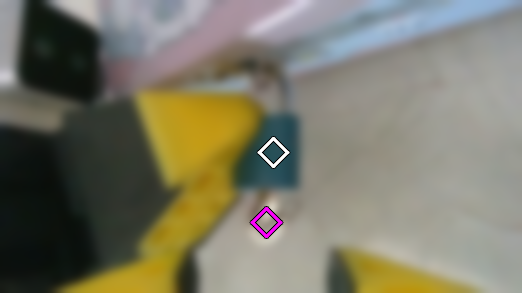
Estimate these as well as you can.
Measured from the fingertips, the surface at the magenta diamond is 2.6 centimetres away.
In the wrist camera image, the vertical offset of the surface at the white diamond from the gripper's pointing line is 1.7 centimetres up.
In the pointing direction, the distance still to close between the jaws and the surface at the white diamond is 3.1 centimetres.
